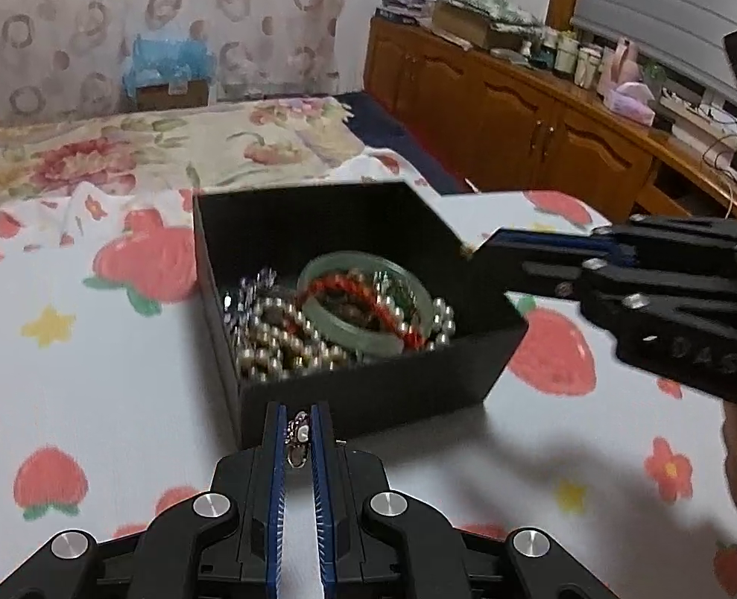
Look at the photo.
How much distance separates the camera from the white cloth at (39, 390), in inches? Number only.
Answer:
6.9
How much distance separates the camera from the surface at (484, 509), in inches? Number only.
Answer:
7.3
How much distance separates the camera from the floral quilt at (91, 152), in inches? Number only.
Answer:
36.0
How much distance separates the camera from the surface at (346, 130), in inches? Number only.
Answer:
48.1
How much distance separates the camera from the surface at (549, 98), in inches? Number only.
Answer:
51.9
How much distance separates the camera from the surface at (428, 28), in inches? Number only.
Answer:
67.5
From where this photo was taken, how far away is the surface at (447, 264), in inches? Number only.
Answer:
9.6
